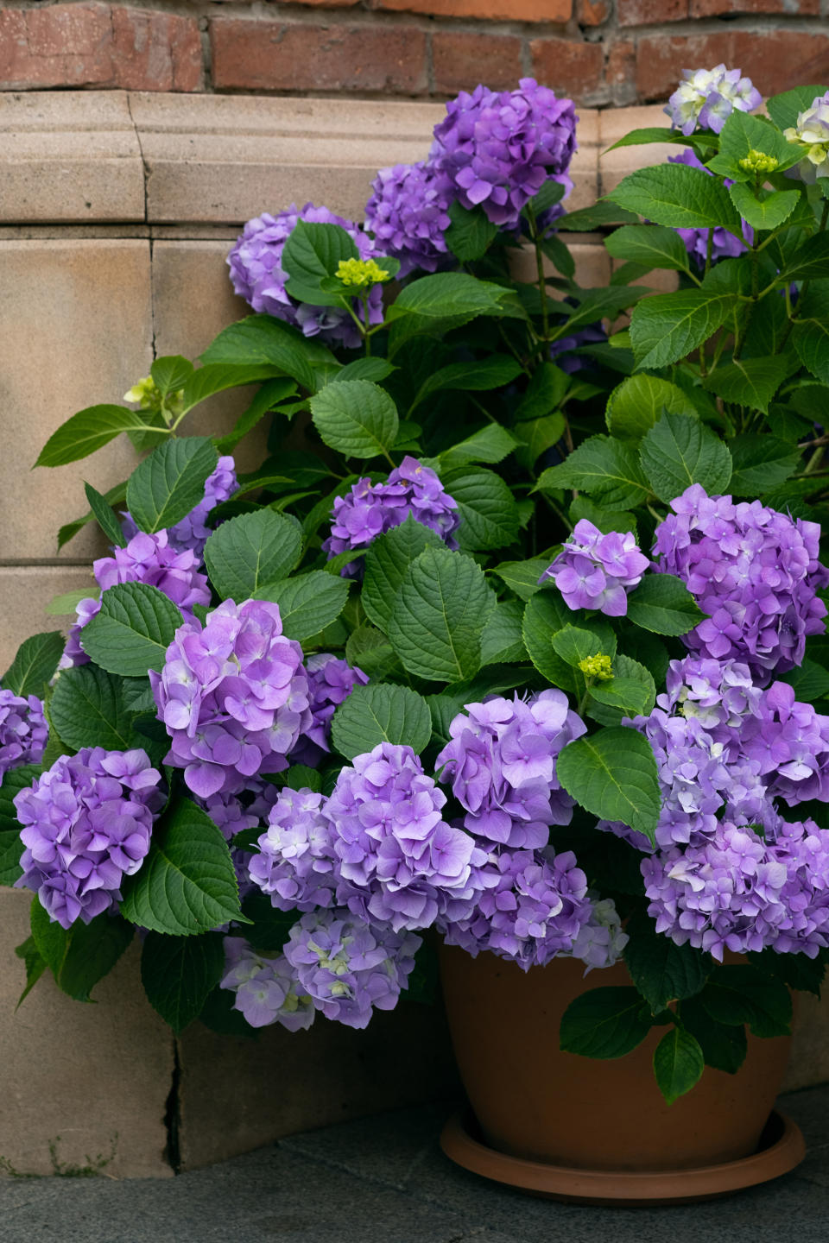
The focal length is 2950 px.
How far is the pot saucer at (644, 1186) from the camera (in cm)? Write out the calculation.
Edge pixels: (451, 1161), (805, 1154)
Real size: about 29.3 cm
Size in the image = sqrt((805 - 451)^2 + (1161 - 1154)^2) = 354 px
Distance = focal length * real size / size in the image = 2950 * 29.3 / 354 = 244.2 cm
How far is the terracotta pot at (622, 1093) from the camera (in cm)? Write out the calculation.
Edge pixels: (450, 1038), (785, 1075)
Real size: about 27.9 cm
Size in the image = sqrt((785 - 450)^2 + (1075 - 1038)^2) = 337 px
Distance = focal length * real size / size in the image = 2950 * 27.9 / 337 = 244.2 cm
